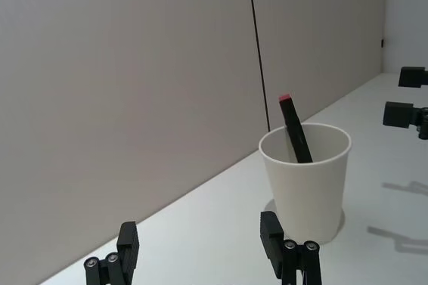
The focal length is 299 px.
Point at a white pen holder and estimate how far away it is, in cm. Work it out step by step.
Location: (307, 189)
Endpoints: (270, 183), (344, 183)
Apparent span = 344 − 270 = 74 px
Actual span ≈ 7.1 cm
Distance = focal length × actual span / apparent span = 299 × 7.1 / 74 = 28.7 cm
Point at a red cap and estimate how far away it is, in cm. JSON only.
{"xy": [284, 98], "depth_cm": 34.3}
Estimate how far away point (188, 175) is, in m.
0.461
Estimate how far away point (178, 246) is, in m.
0.368
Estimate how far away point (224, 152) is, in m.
0.494
